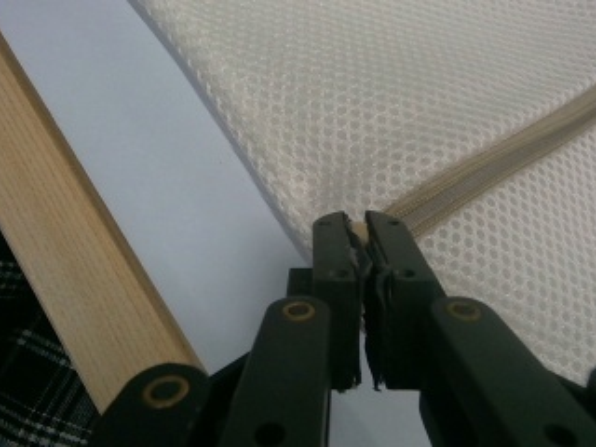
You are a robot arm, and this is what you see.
[request] Tell me whether pixel <367, 215> is closer to the camera than the zipper at <544, 140>. Return JSON.
[reply] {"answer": true}
[request] Work out how far pixel <161, 84> is from the camera's viewpoint. (Unit: millimeters) Return JSON.
[reply] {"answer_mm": 138}
[request] If I'm looking through this camera, how far away is pixel <520, 43> (millimeters)? Return JSON.
[reply] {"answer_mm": 147}
[request] Pixel <498, 77> or pixel <548, 336>, which one's closer? Return JSON.
[reply] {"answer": "pixel <548, 336>"}
